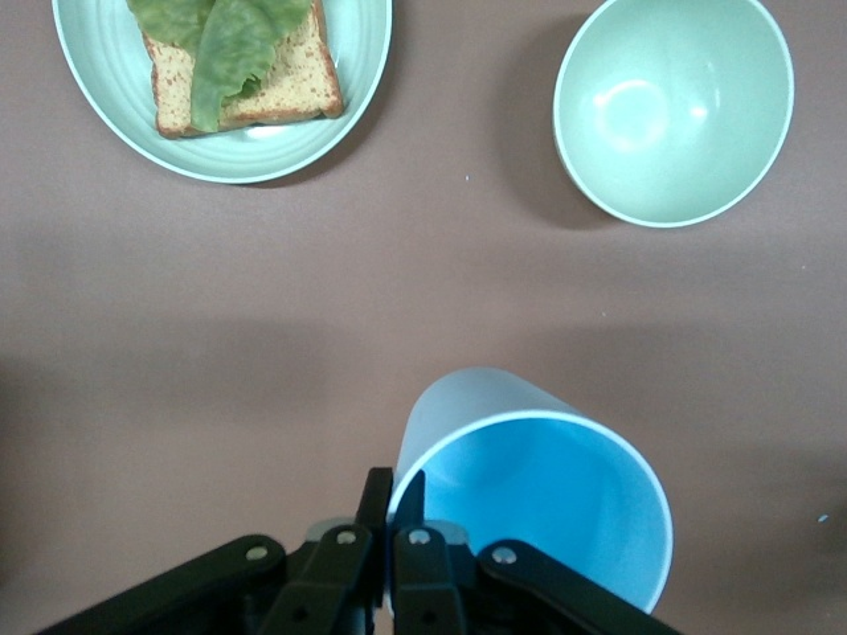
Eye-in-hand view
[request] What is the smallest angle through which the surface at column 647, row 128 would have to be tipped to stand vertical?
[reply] 86 degrees
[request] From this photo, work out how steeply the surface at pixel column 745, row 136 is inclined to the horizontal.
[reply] 58 degrees
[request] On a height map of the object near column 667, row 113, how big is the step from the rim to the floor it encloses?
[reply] 5 centimetres
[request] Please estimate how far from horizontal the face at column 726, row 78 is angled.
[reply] 55 degrees
